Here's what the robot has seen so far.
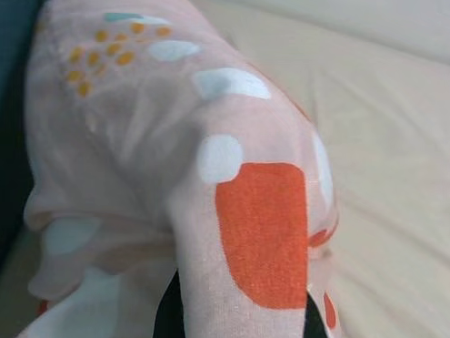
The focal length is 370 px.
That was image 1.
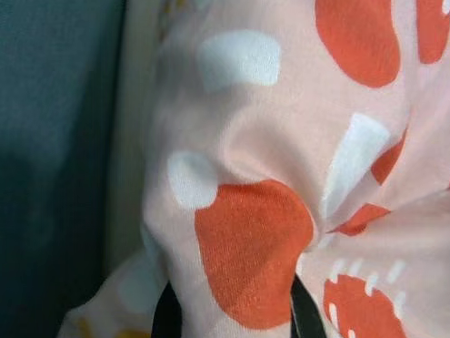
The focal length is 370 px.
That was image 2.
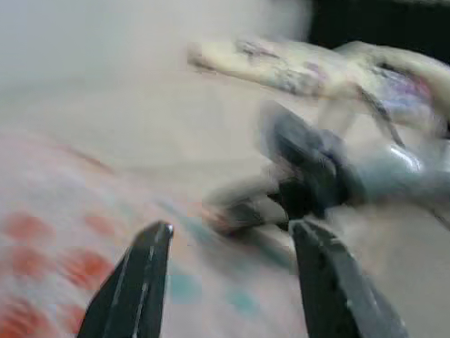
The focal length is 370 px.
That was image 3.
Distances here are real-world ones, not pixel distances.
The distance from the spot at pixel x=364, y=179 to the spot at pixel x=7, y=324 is thirteen inches.
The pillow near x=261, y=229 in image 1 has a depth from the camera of three inches.
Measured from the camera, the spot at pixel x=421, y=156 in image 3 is sixteen inches away.
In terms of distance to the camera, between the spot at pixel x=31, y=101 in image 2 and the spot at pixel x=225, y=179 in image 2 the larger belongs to the spot at pixel x=31, y=101 in image 2.
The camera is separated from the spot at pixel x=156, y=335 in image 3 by three inches.
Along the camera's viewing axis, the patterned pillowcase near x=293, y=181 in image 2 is three inches out.
